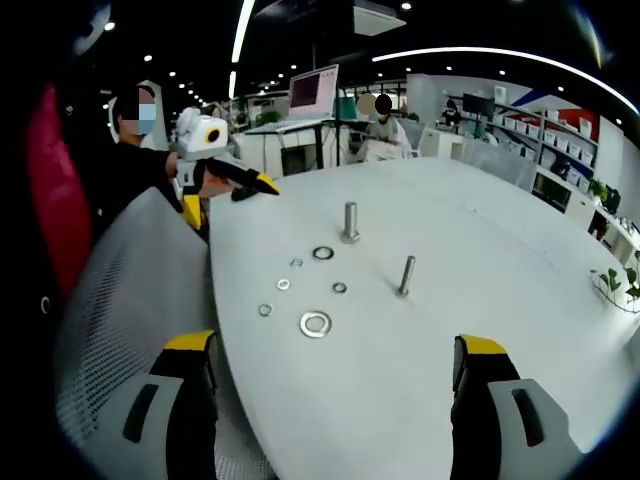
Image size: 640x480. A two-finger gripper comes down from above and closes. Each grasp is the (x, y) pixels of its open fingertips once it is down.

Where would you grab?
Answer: [[394, 277], [417, 277]]

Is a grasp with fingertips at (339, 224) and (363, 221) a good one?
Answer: Yes

